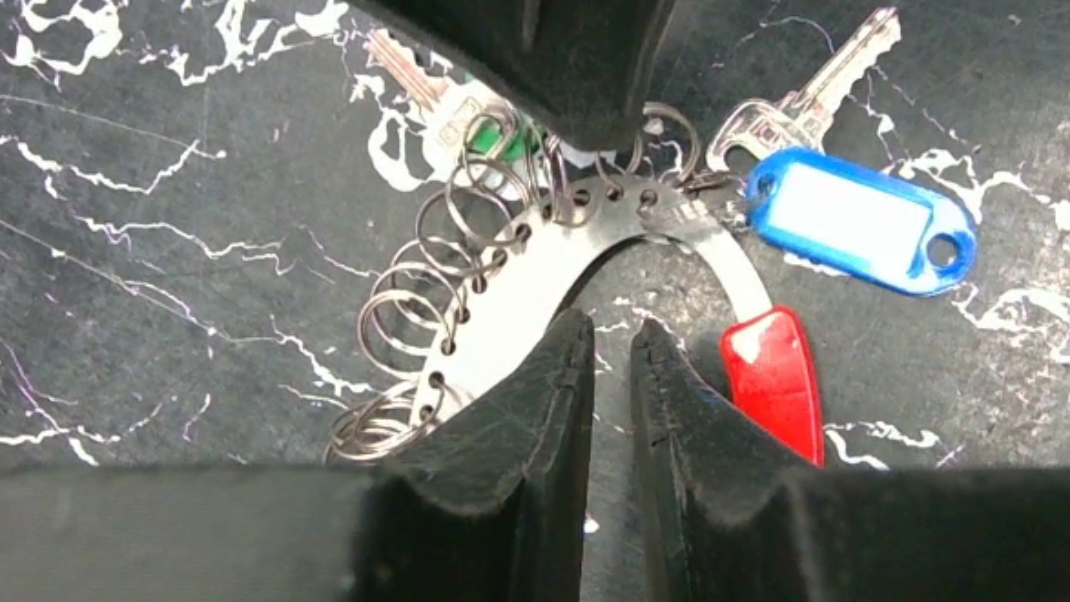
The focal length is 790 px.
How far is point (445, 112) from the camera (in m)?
0.197
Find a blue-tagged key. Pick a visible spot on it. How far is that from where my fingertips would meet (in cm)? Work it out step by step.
Where the fingertips would meet: at (609, 329), depth ≈ 14.9 cm
Blue-tagged key: at (864, 223), depth ≈ 16.3 cm
Forward = object depth − fingertip depth = 16.3 − 14.9 = 1.4 cm
Right of the fingertips ≈ 5.3 cm
Down from the fingertips ≈ -2.0 cm
Total distance = √(forward² + right² + down²) = √(1.4² + 5.3² + (-2.0)²) = 5.8 cm
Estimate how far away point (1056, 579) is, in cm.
3.0
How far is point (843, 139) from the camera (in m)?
0.173
